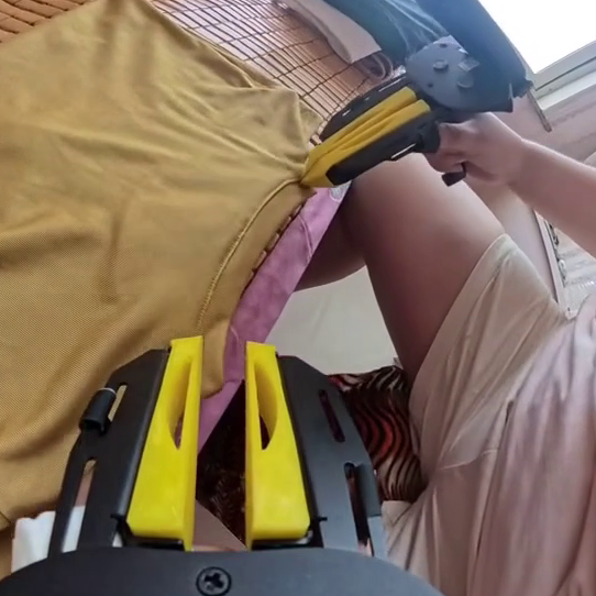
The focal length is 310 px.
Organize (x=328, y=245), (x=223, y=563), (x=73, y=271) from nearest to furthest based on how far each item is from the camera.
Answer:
(x=223, y=563), (x=73, y=271), (x=328, y=245)

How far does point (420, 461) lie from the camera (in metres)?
0.299

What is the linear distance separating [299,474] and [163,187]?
202mm

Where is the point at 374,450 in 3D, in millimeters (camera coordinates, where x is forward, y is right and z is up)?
(291, 84, -150)

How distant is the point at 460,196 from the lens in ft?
1.187

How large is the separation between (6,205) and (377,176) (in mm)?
412

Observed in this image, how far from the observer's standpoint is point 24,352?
11.6 centimetres

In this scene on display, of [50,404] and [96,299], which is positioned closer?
[50,404]

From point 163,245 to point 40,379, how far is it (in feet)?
0.362

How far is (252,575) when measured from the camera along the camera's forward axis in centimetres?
4.0

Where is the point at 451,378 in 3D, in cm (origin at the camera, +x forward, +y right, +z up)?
(28.4, 15.3, -7.3)

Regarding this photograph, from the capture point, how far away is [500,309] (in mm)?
279

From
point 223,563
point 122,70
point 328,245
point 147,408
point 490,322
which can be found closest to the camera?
point 223,563

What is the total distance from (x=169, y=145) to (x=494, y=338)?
32.7 centimetres

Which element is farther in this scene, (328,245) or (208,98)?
(328,245)

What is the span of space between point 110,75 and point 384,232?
342mm

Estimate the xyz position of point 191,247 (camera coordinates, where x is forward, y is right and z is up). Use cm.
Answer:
(19.7, -6.9, 3.4)

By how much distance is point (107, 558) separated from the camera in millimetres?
35

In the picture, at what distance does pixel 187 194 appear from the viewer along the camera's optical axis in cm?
20.9

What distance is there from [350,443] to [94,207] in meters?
0.192

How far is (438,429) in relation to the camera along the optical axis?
28.0 cm

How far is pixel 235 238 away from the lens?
0.727 feet

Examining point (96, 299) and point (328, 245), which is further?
point (328, 245)
